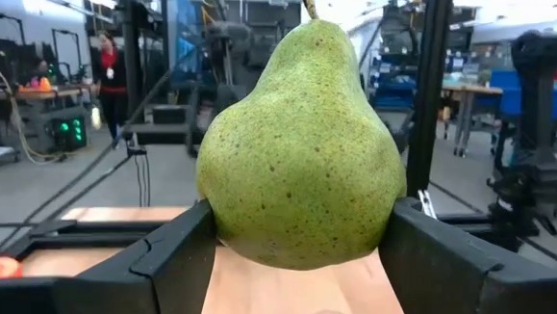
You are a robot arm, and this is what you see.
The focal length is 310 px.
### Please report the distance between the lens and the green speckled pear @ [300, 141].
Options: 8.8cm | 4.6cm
8.8cm

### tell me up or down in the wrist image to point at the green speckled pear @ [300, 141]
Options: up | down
up

